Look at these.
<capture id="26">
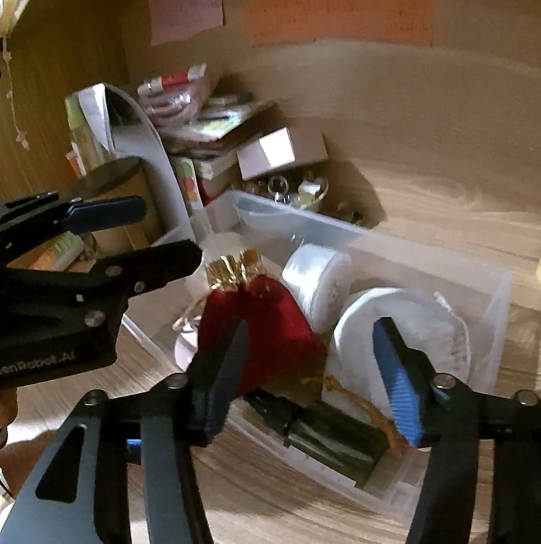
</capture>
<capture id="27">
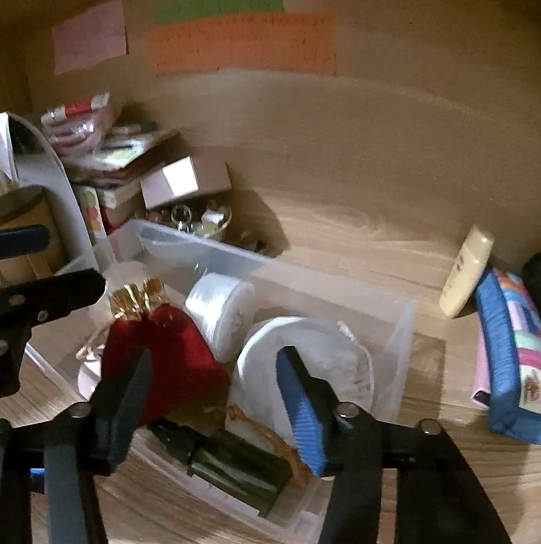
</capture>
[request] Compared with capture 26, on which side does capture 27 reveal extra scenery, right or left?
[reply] right
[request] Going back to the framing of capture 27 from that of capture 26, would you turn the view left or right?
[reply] right
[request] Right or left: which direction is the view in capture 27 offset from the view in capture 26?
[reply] right
